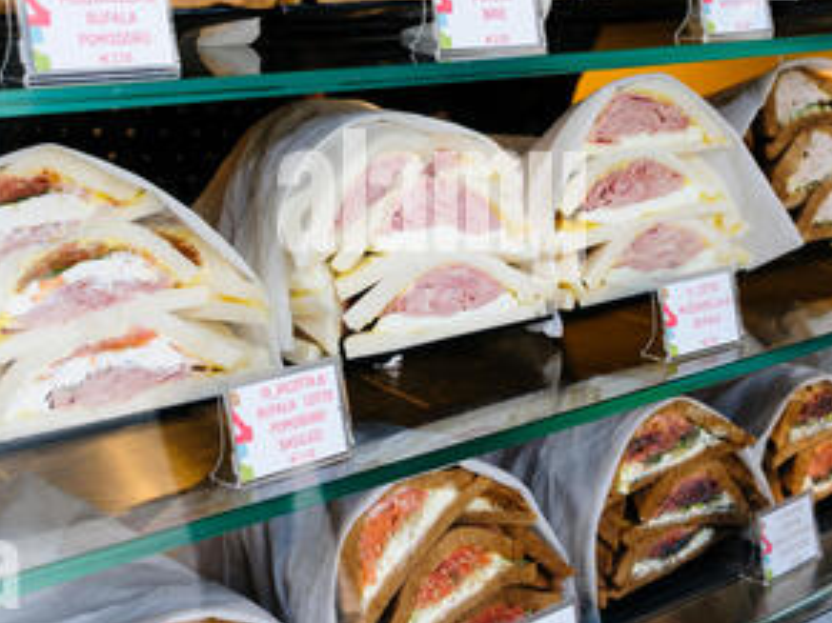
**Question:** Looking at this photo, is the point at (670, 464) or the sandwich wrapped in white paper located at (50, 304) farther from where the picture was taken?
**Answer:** the point at (670, 464)

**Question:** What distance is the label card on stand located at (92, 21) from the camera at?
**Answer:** 0.793 m

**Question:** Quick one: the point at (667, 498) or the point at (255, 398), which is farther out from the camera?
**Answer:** the point at (667, 498)

